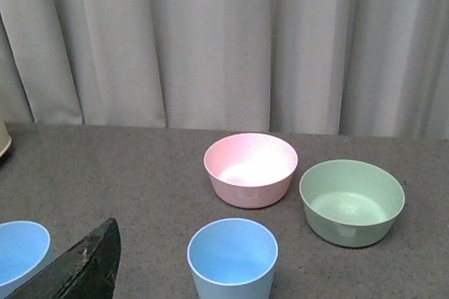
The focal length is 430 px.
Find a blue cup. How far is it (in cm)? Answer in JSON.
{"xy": [234, 252], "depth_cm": 41.4}
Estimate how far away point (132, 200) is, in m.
0.552
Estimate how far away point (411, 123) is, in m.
0.714
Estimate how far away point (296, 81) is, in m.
0.672
